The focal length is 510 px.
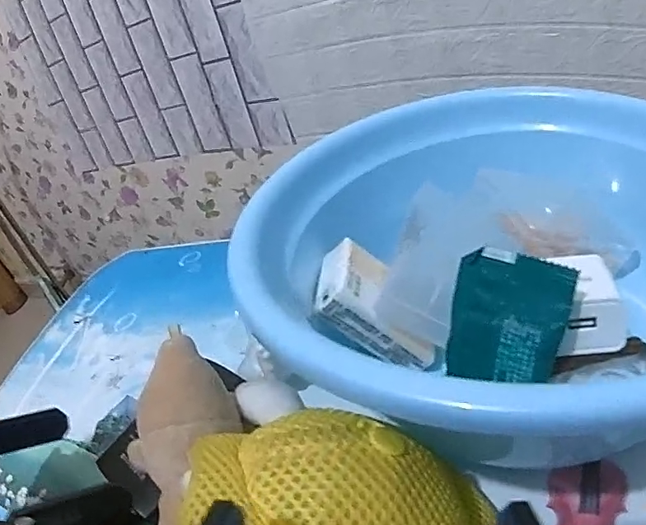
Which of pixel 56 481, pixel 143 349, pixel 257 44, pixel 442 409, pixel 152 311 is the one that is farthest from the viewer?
pixel 257 44

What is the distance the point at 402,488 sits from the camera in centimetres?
13.1

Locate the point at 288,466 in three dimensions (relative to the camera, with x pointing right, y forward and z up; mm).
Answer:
(-10, 132, -56)

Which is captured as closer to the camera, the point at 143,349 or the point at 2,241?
the point at 143,349

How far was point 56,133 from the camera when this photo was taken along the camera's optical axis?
1154mm

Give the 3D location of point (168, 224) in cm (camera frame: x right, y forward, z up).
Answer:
(-37.8, 120.9, 10.4)

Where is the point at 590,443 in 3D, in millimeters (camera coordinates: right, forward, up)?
(90, 145, -58)

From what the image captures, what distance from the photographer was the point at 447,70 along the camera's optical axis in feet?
2.255

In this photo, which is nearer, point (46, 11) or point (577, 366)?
point (577, 366)

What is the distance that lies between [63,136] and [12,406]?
0.993m

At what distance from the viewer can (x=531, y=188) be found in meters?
0.296

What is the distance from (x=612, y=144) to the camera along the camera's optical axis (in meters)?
0.261

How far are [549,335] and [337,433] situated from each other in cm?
9.0

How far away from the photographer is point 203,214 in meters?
1.136

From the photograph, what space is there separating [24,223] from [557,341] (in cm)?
177.3

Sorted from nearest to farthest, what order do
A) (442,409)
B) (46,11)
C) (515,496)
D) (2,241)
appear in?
(442,409)
(515,496)
(46,11)
(2,241)

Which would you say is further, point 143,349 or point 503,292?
point 143,349

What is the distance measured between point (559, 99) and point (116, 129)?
39.70 inches

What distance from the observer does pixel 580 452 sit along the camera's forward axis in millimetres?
155

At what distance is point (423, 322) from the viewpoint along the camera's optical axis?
21.7 centimetres

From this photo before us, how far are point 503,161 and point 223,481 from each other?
254 millimetres

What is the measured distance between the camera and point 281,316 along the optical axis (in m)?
0.165

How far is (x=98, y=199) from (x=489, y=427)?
1336mm
